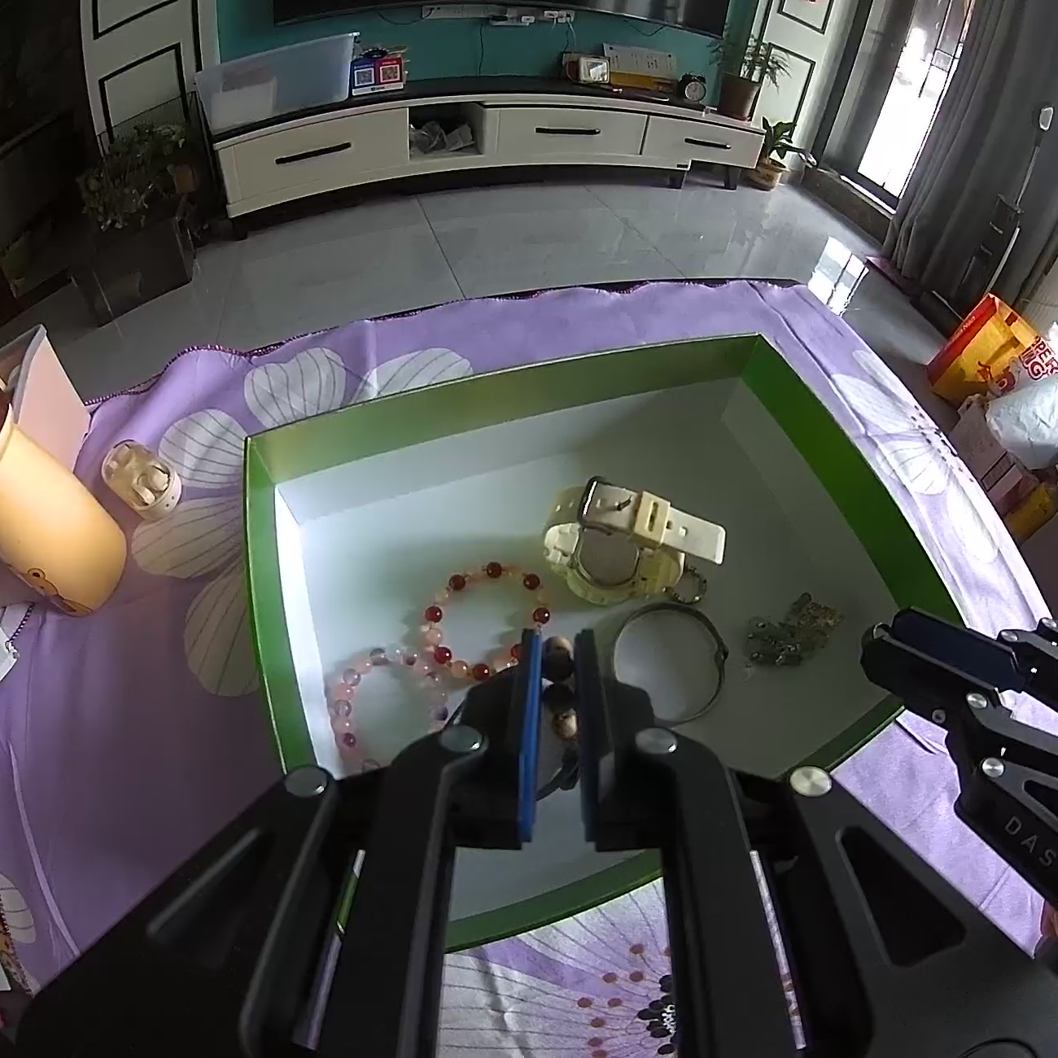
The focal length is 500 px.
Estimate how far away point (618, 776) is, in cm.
7.4
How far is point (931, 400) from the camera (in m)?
1.122
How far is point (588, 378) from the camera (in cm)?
23.9
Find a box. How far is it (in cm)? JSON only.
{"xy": [380, 497], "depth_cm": 25.0}
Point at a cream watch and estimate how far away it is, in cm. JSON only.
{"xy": [588, 526], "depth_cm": 19.7}
